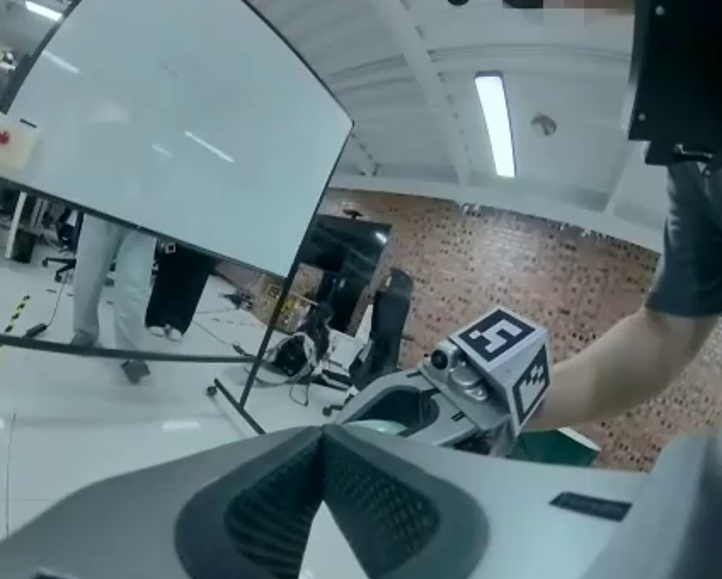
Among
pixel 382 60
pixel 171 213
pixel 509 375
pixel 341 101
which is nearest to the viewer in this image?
pixel 509 375

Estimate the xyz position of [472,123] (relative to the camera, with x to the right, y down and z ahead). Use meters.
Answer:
(1.506, -2.155, 2.949)

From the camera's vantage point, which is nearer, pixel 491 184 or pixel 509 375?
pixel 509 375

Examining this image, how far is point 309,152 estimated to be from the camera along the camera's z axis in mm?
1306

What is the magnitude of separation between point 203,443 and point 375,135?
4.66 metres

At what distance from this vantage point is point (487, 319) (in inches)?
10.12

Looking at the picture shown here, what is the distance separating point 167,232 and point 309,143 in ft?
2.88

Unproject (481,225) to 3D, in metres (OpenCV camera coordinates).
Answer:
(1.830, -0.961, 3.729)

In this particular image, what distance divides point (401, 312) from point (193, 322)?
2.47 m

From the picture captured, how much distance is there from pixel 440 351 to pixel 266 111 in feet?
4.21

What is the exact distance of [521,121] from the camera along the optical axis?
2.55 m

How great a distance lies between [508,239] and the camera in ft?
11.53

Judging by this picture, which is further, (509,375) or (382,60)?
(382,60)

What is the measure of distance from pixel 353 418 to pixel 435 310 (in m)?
3.78

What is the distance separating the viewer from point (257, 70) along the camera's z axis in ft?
2.93

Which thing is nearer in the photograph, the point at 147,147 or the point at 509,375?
the point at 509,375

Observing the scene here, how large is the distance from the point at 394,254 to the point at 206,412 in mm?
3604

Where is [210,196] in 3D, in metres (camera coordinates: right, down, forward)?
(-0.633, -0.403, 0.942)

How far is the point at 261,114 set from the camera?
1.00 meters

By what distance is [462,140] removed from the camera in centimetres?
332.2

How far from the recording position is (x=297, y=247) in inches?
57.57

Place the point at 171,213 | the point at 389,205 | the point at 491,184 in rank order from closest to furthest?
1. the point at 171,213
2. the point at 491,184
3. the point at 389,205

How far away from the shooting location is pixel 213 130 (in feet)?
2.79
